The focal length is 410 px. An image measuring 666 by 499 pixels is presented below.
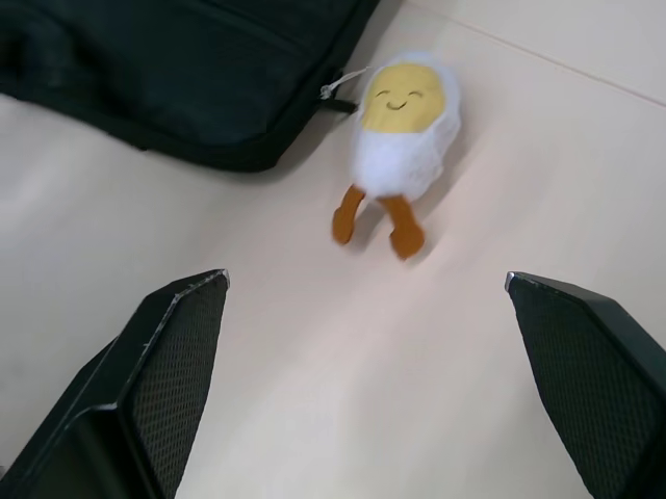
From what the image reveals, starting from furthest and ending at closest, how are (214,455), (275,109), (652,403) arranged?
(275,109)
(214,455)
(652,403)

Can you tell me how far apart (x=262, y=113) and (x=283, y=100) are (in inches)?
0.57

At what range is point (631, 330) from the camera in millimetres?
68

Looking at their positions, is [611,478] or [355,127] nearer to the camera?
[611,478]

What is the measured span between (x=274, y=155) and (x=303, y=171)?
19 millimetres

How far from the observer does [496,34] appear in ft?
0.78

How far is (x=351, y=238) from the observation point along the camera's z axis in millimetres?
202

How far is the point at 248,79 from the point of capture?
0.22 meters

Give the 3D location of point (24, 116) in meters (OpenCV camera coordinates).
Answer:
(-0.214, -0.094, 0.281)

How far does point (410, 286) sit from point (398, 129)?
0.244 feet

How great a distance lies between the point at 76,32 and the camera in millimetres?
256

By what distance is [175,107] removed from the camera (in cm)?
22.5

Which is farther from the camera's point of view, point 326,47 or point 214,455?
point 326,47

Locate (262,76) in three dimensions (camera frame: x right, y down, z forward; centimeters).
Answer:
(-3.7, -9.5, 22.0)

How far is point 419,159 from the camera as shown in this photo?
0.19 metres

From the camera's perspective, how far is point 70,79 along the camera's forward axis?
0.24m

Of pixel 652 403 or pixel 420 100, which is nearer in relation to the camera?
pixel 652 403

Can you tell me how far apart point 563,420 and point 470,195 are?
0.446 feet

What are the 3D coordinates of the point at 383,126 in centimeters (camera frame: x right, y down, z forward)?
(2.5, -6.0, 19.5)

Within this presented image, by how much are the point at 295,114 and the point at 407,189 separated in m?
0.08

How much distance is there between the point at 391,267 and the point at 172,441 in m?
0.14

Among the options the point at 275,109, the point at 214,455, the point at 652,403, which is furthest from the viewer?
the point at 275,109

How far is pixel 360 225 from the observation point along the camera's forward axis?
0.671 feet
